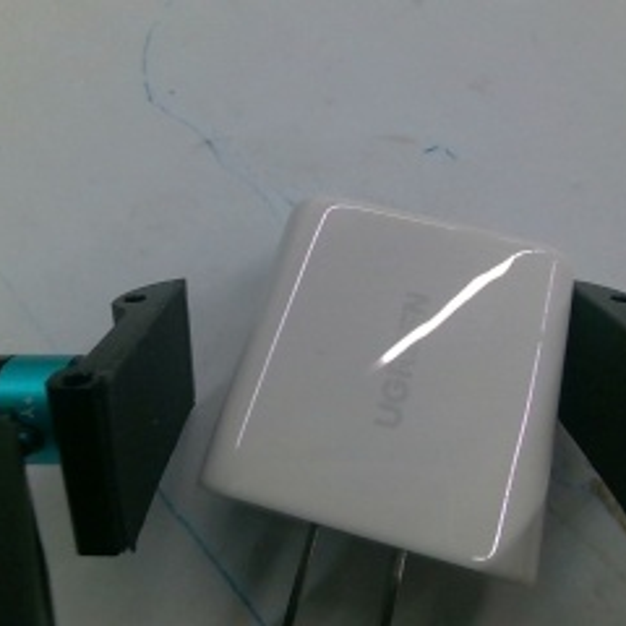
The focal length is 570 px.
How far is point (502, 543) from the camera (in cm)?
7.1
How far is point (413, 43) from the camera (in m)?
0.14
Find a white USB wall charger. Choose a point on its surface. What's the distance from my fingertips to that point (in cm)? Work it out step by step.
Where the fingertips would meet: at (371, 323), depth ≈ 11.2 cm
White USB wall charger: at (387, 423), depth ≈ 7.7 cm
Ahead = object depth − fingertip depth = 7.7 − 11.2 = -3.5 cm
Right of the fingertips ≈ -0.1 cm
Down from the fingertips ≈ 1.3 cm
Distance = √(ahead² + right² + down²) = √((-3.5)² + (-0.1)² + 1.3²) = 3.7 cm
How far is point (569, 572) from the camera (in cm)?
9.4
